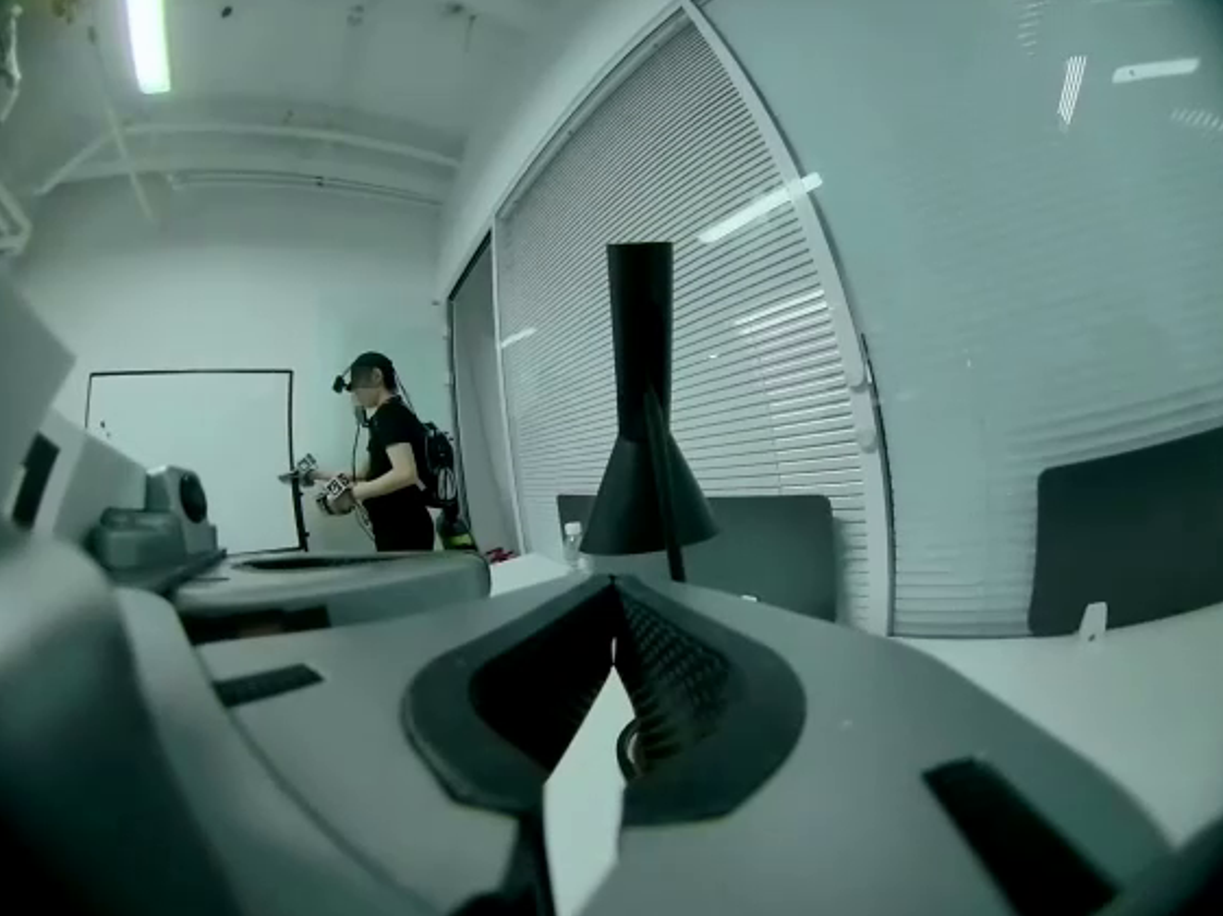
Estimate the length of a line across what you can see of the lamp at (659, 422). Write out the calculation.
Actual span ≈ 20.8 cm
Endpoints: (648, 550), (673, 268)
Span in pixels = sqrt((673 - 648)^2 + (550 - 268)^2) = 283 px
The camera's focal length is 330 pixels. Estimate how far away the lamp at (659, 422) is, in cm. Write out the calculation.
Depth = focal length * actual span / span in pixels = 330 * 20.8 / 283 = 24.3 cm
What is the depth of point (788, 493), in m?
0.551
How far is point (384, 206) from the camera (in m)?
1.946
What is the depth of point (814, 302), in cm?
50.0
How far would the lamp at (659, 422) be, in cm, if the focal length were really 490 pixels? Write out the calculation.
Depth = focal length * actual span / span in pixels = 490 * 20.8 / 283 = 36.0 cm
